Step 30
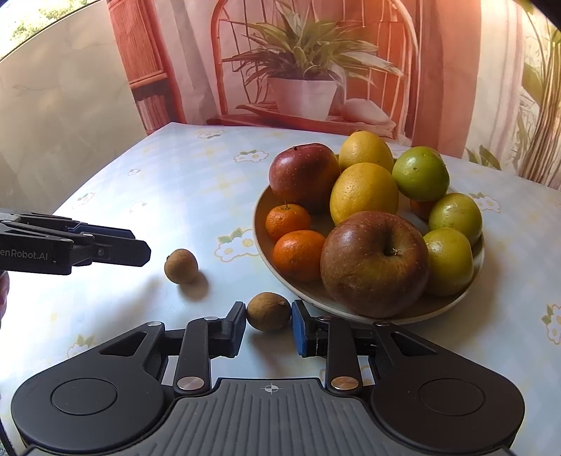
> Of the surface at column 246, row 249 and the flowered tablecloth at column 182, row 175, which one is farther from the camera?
It's the flowered tablecloth at column 182, row 175.
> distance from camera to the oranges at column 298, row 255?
It's about 16.6 centimeters away.
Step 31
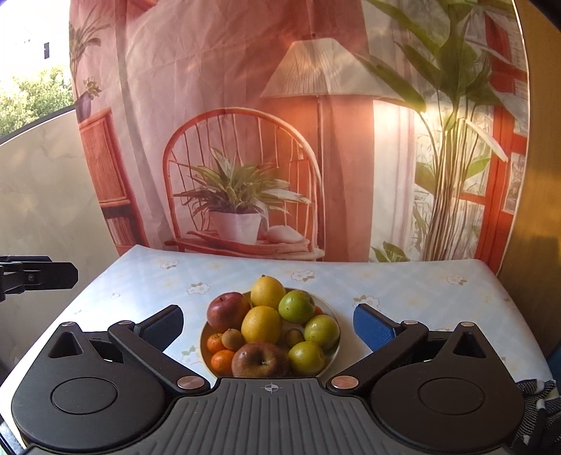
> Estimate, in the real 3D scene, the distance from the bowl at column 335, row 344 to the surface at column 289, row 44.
They're about 52.5 centimeters apart.
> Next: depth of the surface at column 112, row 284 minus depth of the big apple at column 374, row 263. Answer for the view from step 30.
9.2 centimeters.
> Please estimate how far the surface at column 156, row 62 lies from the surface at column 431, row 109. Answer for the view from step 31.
Looks like 61.6 centimeters.
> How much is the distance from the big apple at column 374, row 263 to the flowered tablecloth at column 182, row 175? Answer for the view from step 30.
Looks like 28.5 centimeters.
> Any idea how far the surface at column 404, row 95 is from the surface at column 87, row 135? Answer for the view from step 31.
Roughly 85.7 centimeters.
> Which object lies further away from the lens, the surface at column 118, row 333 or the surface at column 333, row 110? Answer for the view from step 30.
I'd go with the surface at column 333, row 110.
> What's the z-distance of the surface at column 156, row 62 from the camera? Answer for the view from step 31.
About 47.0 centimeters.
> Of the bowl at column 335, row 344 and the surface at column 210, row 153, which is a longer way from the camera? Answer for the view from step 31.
I think the surface at column 210, row 153.
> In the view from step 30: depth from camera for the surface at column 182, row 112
58.6 centimeters.
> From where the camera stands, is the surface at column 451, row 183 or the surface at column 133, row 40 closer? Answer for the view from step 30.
Pretty sure it's the surface at column 451, row 183.
